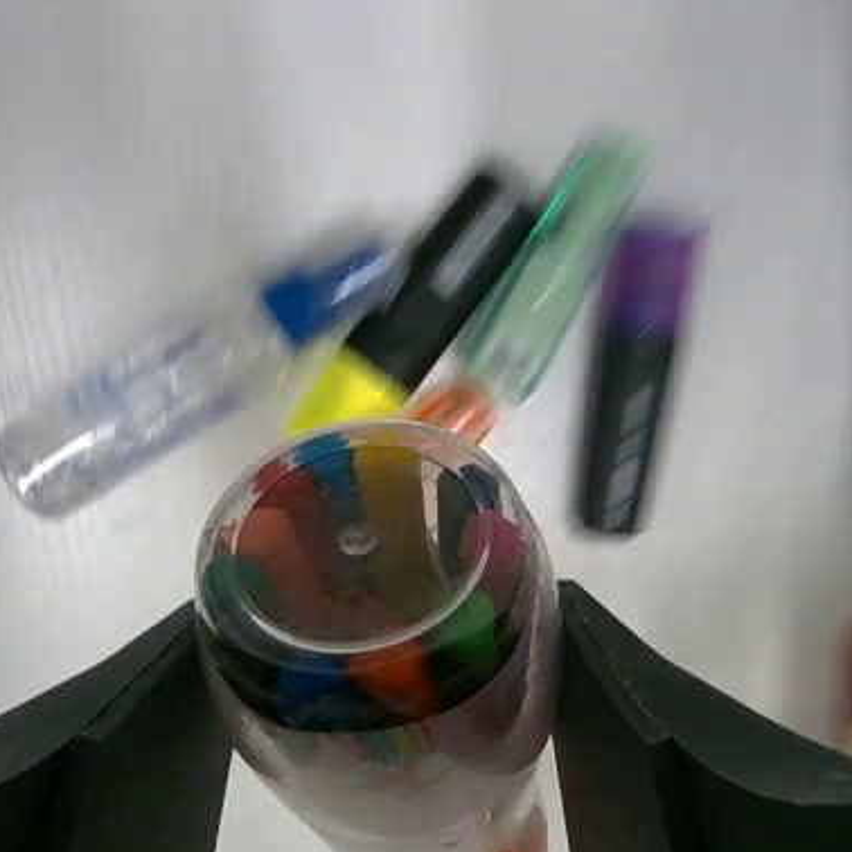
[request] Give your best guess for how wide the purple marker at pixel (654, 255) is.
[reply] Just about 2.4 cm.
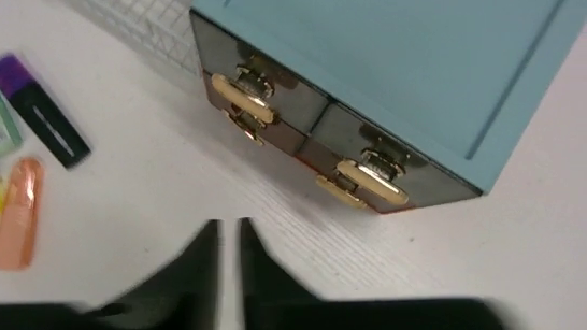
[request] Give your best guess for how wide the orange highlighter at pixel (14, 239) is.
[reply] Just about 2.5 cm.
